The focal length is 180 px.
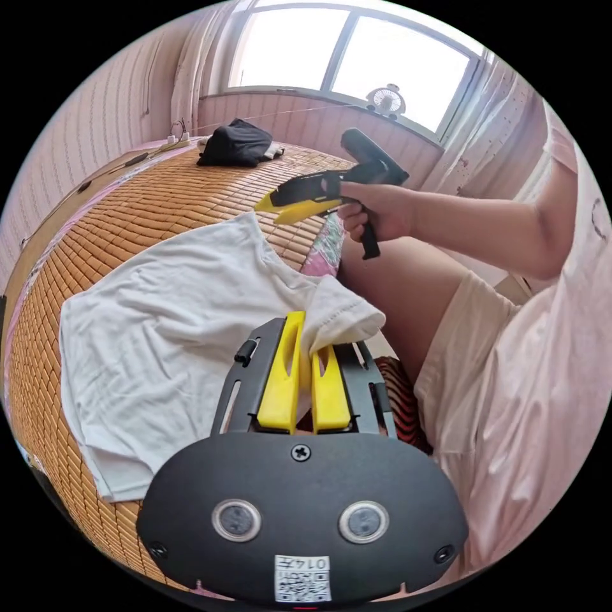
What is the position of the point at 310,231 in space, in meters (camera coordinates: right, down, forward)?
(0.004, -0.154, 0.322)

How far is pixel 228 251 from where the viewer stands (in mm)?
239

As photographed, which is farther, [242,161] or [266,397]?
[242,161]

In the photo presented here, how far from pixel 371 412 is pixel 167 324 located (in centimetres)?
21.9

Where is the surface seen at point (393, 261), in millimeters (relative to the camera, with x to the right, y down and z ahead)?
(132, -79, 253)

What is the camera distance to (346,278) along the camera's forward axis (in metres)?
0.33

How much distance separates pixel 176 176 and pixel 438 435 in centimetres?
82.8

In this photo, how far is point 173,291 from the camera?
0.20 metres

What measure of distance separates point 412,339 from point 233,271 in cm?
25.8

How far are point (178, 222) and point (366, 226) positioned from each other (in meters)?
0.34

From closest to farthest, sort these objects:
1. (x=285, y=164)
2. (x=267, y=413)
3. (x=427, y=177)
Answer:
(x=267, y=413) → (x=285, y=164) → (x=427, y=177)

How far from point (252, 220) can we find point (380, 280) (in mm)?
230

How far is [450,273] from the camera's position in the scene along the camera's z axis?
199 mm

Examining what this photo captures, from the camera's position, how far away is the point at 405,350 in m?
0.23

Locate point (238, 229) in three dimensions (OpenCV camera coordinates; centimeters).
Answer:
(-11.3, -13.4, 25.9)

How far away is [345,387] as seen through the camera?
0.07 metres

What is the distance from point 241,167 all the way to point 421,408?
728 mm

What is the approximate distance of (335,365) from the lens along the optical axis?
3.23 inches

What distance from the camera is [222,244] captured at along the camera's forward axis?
0.789ft

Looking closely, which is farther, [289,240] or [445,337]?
[289,240]

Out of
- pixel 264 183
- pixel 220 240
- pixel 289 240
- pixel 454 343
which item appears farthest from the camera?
pixel 264 183

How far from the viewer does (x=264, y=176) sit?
418mm
